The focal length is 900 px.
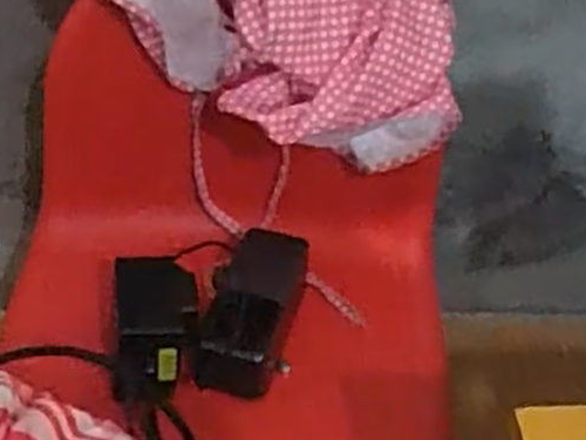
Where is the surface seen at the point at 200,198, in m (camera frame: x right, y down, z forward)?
(-0.079, -0.019, 0.771)

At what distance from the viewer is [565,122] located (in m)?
0.908

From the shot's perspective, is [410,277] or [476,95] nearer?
[410,277]

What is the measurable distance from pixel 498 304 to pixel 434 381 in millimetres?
420

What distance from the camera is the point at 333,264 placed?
75.7 centimetres

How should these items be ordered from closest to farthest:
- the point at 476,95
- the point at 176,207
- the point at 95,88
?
the point at 95,88, the point at 176,207, the point at 476,95

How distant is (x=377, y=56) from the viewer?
64.1cm

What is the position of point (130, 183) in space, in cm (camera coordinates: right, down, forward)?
(-13.9, -3.2, 76.7)

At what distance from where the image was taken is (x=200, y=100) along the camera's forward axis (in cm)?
71.1

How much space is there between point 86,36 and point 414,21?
247 mm

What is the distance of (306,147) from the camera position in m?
0.729

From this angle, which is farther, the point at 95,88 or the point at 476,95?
the point at 476,95

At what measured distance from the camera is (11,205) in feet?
3.098

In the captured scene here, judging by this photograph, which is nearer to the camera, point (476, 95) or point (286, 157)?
point (286, 157)

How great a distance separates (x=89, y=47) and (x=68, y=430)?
1.398ft

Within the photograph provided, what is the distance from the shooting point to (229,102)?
2.142 ft

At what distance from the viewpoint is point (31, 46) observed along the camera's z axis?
82.6 cm

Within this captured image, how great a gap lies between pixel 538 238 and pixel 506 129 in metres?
0.175

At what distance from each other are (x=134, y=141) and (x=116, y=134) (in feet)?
0.051

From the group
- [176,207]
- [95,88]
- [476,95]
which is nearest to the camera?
[95,88]

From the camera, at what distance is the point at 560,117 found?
35.53 inches

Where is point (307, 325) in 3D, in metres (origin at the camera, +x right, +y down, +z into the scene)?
(0.011, 0.085, 0.761)

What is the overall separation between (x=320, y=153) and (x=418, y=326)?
0.514 feet
